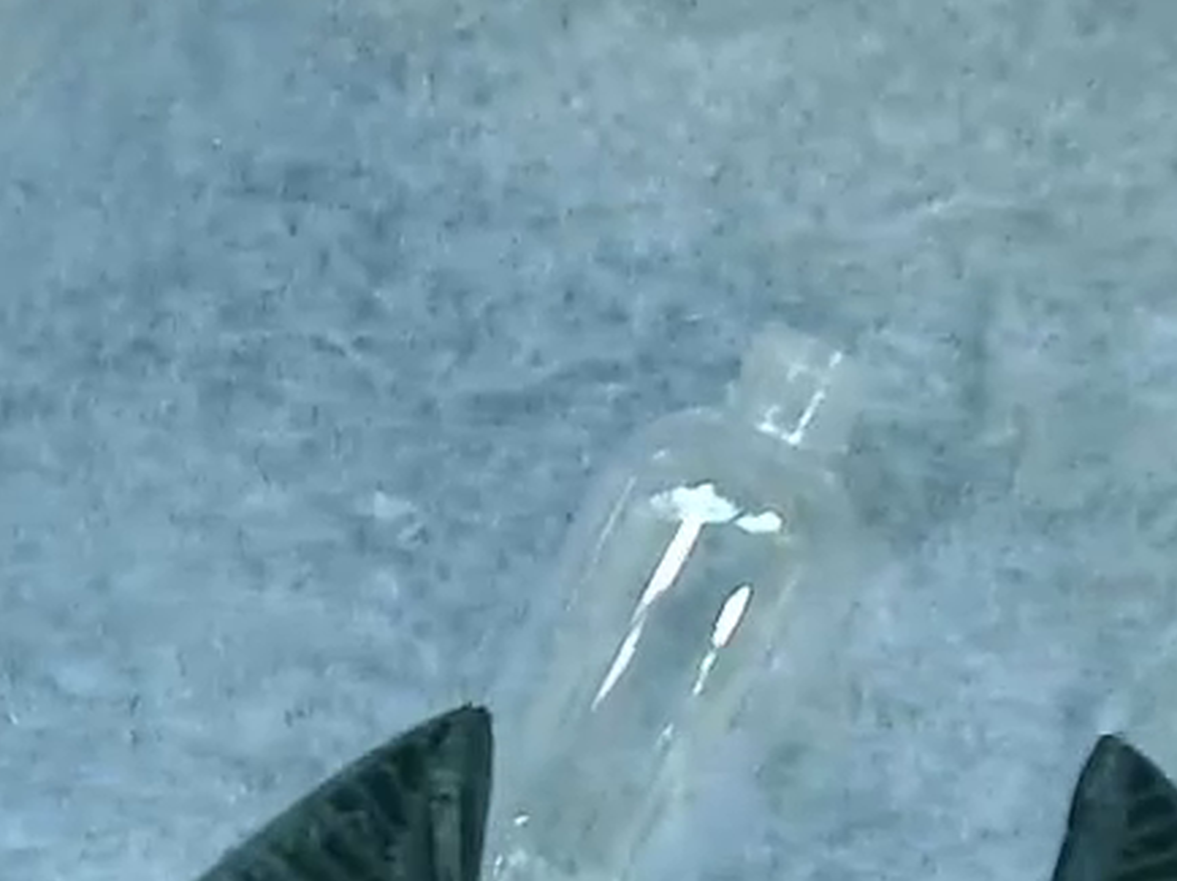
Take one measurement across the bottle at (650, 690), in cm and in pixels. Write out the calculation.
Physical span ≈ 3.8 cm
Edges: (520, 639), (729, 721)
Apparent span = √((729 - 520)² + (721 - 639)²) = 225 px
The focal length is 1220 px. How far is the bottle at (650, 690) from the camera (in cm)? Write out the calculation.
Distance from the camera = focal length · physical span / apparent span = 1220 · 3.8 / 225 = 20.6 cm
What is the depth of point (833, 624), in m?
0.194
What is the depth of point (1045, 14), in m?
0.181
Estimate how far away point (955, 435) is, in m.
0.187
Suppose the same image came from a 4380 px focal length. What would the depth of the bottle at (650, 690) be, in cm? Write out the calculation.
Distance from the camera = focal length · physical span / apparent span = 4380 · 3.8 / 225 = 74.0 cm
